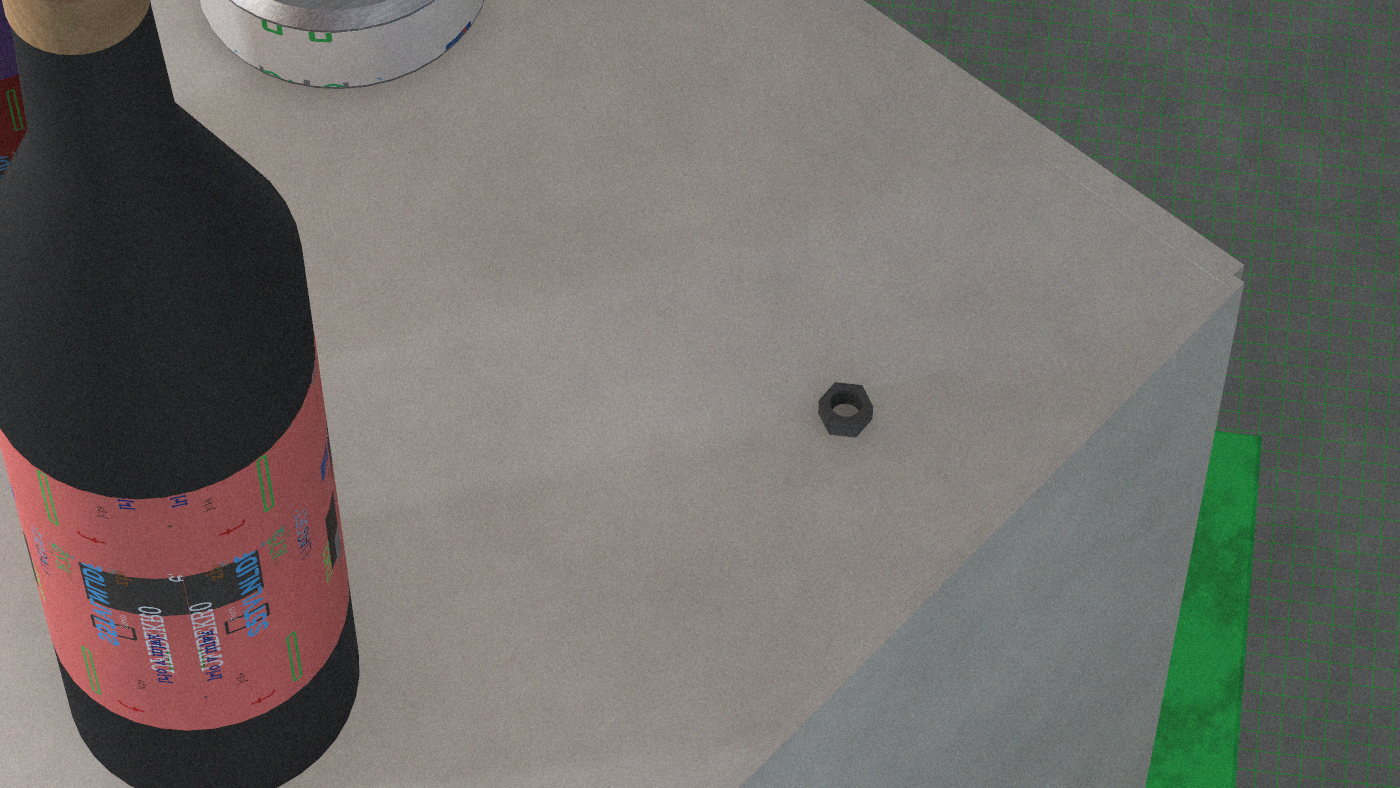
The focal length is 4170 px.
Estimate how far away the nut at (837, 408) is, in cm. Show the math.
True size ≈ 1.5 cm
Edges: (818, 406), (872, 412)
Size in the image = √((872 - 818)² + (412 - 406)²) = 54 px
Distance from the camera = focal length × true size / size in the image = 4170 × 1.5 / 54 = 115.8 cm
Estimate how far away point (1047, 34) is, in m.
2.84
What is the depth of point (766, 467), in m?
1.12
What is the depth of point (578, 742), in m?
1.07
